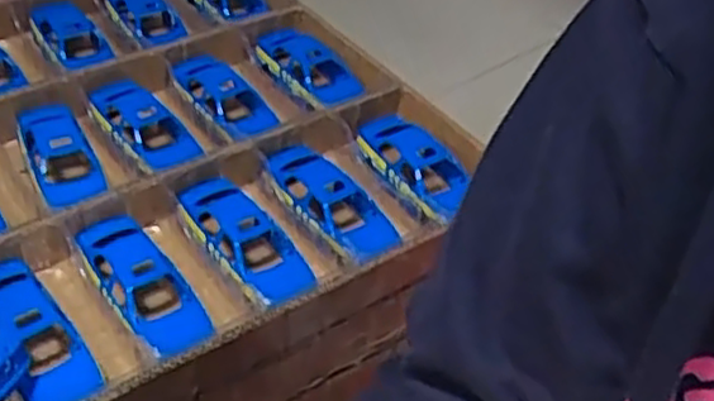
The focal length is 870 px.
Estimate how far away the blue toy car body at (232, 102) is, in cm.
74.3
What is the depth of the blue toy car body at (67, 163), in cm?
66.7
